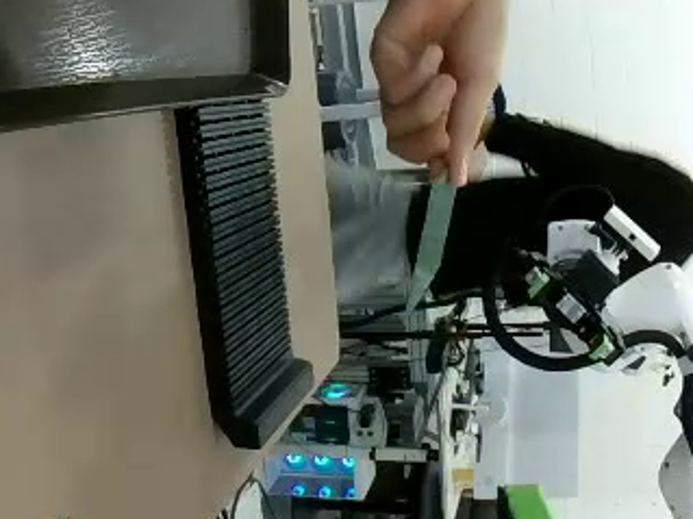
Operator: Determine whether pixel <652, 27> is located at a distance greater than 5.7 ft from the camera. (yes/no)
Robot: Yes
Operator: Depth to pixel <400, 339>, please.
Robot: Roughly 8.9 ft
Operator: Which lies at the greater depth: pixel <607, 244> or pixel <479, 454>?
Robot: Pixel <479, 454>
Operator: Find the depth of pixel <287, 211>.
Robot: Roughly 3.2 ft
